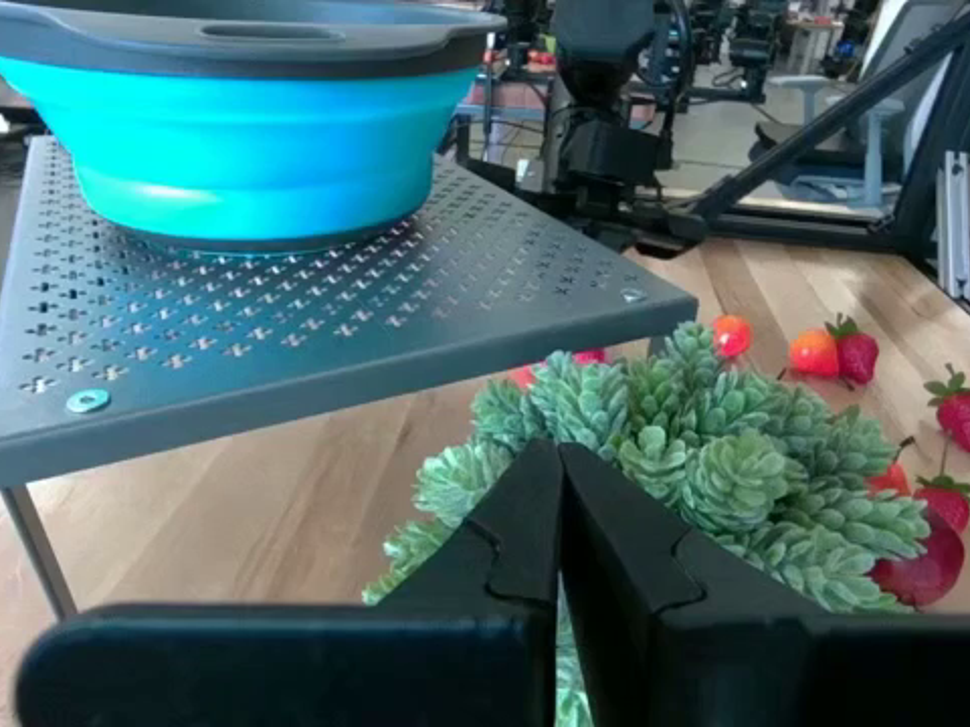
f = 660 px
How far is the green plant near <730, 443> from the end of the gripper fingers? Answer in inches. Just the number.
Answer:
2.2
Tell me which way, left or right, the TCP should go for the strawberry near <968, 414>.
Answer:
right
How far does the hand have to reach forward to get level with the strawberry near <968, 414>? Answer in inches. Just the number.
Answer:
11.0
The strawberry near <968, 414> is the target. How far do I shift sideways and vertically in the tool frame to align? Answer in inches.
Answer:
right: 11.3 / down: 4.4
